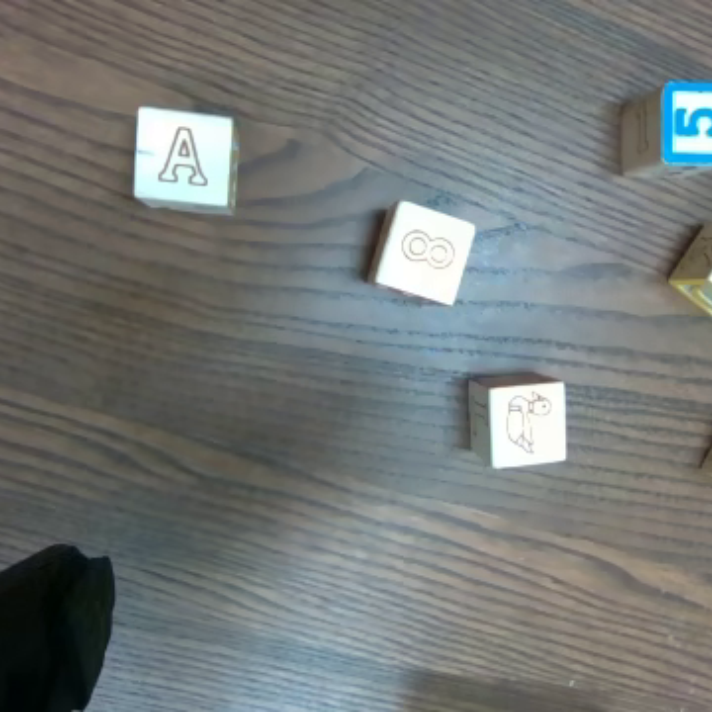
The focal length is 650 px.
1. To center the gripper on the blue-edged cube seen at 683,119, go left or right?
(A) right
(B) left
A
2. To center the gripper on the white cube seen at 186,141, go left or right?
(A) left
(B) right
A
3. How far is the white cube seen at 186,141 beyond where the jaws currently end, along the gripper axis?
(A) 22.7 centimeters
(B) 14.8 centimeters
B
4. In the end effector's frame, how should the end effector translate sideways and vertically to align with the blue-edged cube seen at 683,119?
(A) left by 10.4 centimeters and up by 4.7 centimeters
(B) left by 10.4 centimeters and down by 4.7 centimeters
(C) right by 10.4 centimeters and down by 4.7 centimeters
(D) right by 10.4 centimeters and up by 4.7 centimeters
D
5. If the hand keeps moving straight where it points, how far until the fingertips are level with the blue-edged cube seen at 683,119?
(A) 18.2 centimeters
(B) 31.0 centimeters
A
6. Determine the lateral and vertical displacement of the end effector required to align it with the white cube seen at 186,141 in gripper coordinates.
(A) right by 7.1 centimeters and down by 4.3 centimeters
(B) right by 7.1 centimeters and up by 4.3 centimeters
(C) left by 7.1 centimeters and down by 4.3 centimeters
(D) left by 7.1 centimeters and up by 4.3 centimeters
D
